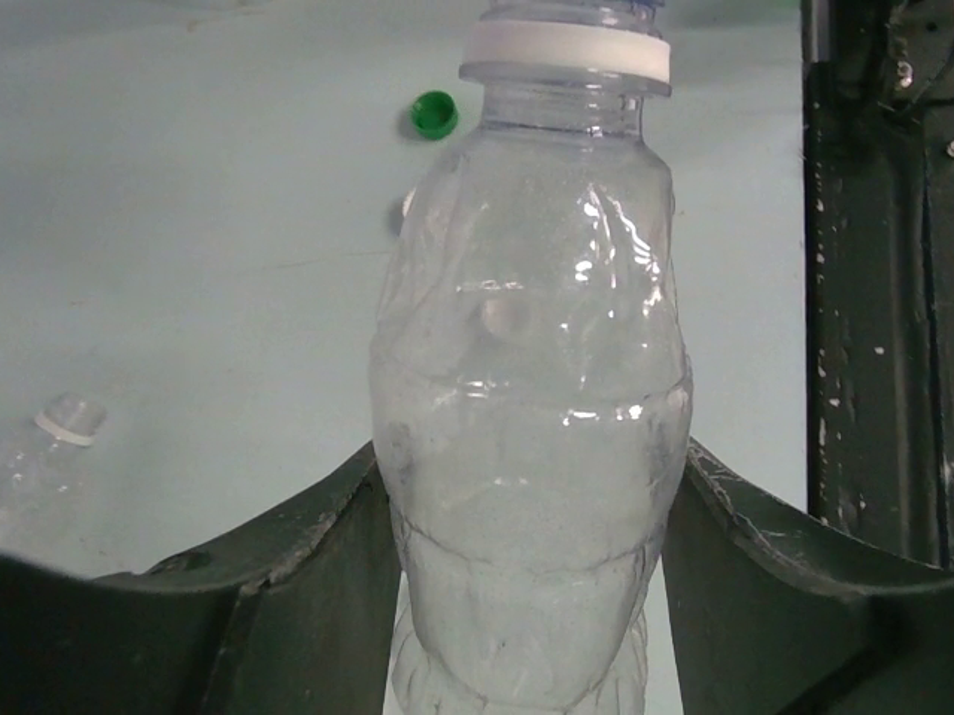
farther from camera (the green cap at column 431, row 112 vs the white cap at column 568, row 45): the green cap
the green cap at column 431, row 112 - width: 1.2 in
